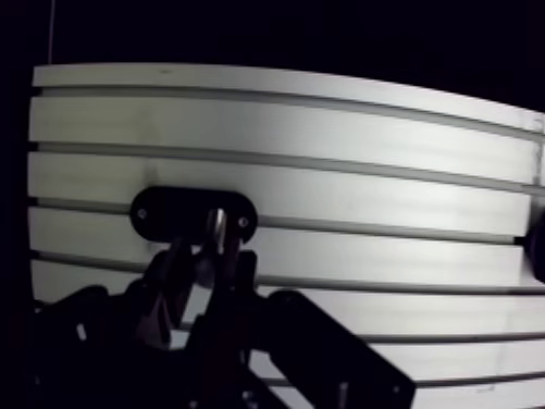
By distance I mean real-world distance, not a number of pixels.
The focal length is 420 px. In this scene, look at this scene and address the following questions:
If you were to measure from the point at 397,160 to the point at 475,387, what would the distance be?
25.0 cm

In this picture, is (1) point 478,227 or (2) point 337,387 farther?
(1) point 478,227

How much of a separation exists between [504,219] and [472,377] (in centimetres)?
16.4

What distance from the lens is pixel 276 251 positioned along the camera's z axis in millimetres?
341

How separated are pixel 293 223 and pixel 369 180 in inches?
2.83

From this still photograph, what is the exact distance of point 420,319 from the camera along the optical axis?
35.0 centimetres

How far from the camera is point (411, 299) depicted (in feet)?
1.14

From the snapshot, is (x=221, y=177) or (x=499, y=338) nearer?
(x=221, y=177)

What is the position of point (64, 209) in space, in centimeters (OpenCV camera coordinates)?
(-18.5, 0.3, 33.9)

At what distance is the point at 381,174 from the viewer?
336mm

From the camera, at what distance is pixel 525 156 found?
33.0 cm

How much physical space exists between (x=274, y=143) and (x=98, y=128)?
0.15 metres

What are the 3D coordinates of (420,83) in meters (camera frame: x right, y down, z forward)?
(0.123, -0.102, 0.323)

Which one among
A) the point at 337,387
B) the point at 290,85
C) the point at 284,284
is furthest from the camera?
the point at 284,284

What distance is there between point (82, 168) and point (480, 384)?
1.430ft

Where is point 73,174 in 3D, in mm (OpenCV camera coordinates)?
(-172, -27, 332)

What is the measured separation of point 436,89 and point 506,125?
76 millimetres

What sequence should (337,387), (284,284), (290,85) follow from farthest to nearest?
(284,284) → (290,85) → (337,387)

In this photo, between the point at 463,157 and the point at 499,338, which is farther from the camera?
the point at 499,338

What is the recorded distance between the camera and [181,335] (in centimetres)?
35.1

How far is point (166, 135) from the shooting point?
1.075ft

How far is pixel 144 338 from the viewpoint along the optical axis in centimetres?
11.5

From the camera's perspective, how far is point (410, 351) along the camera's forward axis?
35.4cm
